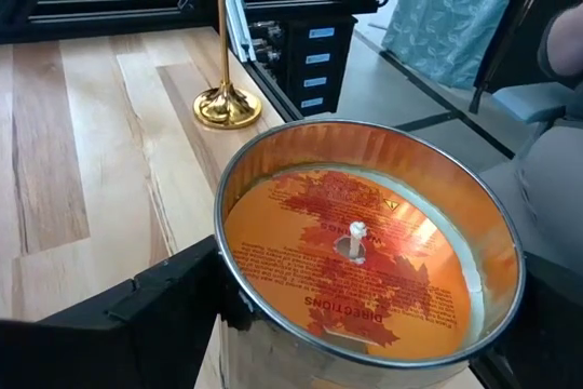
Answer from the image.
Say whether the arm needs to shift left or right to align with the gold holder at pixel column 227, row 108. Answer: Looks like left.
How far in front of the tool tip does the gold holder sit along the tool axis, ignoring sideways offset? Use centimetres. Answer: 24.9 cm.
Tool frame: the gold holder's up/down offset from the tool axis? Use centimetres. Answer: Around 2.1 cm up, I think.
